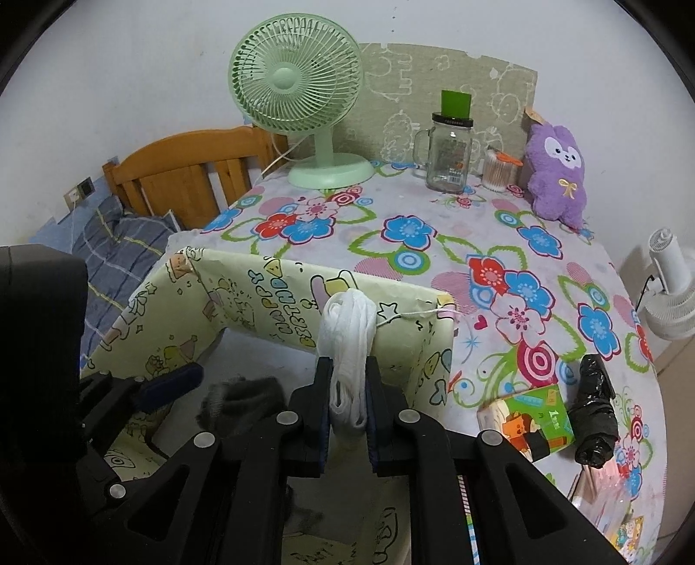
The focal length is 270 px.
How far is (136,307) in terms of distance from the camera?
0.142 meters

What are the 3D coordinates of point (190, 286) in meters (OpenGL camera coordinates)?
(-0.122, 0.009, -0.186)

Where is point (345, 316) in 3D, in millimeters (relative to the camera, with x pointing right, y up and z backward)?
(0, -9, -130)

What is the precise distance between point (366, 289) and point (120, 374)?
0.175 m

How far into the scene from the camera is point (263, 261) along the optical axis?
15.8cm

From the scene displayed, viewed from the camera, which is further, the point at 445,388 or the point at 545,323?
the point at 545,323

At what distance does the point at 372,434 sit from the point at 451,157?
442mm

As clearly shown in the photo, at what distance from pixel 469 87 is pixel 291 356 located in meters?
0.577

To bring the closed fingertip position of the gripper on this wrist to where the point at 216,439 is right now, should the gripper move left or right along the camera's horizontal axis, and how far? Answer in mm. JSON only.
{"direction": "left", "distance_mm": 40}

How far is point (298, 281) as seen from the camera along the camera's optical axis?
156mm

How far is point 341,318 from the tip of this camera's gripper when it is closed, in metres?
0.027

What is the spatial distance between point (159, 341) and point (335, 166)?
439 millimetres

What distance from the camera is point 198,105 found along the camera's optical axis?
1.717 feet

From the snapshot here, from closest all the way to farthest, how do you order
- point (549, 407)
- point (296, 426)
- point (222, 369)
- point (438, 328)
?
point (296, 426)
point (438, 328)
point (549, 407)
point (222, 369)

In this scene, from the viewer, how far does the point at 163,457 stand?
0.145 m

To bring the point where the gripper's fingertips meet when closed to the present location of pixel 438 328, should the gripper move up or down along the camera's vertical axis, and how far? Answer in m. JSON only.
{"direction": "up", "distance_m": 0.022}

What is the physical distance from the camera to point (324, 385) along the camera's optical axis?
97 millimetres

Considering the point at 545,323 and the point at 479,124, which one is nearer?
the point at 545,323

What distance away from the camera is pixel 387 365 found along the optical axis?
0.167 m

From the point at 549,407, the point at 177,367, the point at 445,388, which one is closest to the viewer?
the point at 445,388

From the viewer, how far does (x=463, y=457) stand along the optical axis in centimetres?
6.3

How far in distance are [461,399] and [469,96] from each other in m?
0.438

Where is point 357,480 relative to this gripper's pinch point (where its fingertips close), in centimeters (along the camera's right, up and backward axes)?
(0.7, -8.2, -1.6)

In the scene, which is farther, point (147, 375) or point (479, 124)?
point (479, 124)

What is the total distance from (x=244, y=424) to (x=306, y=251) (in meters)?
0.232

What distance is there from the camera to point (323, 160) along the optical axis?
47.0 centimetres

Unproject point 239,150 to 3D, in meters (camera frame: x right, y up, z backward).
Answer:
(-0.274, 0.384, -0.583)
